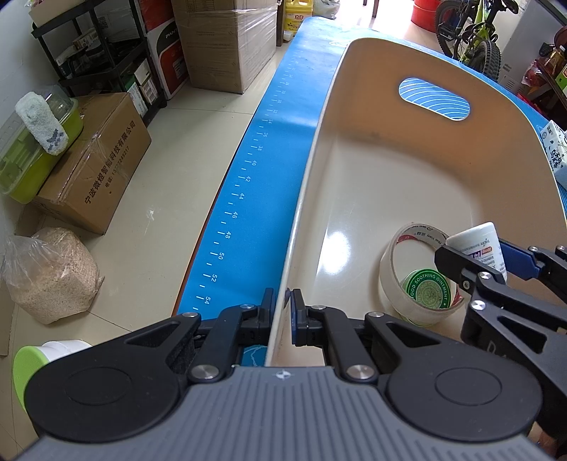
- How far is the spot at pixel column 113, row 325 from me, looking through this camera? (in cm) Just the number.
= 60.7
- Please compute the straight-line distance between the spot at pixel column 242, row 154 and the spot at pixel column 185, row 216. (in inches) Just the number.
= 21.0
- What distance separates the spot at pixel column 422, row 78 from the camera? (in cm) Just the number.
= 19.6
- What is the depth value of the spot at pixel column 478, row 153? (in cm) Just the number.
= 22.7
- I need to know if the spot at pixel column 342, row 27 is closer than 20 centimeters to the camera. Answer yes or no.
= no
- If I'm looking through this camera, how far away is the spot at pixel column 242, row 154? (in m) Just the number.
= 0.263
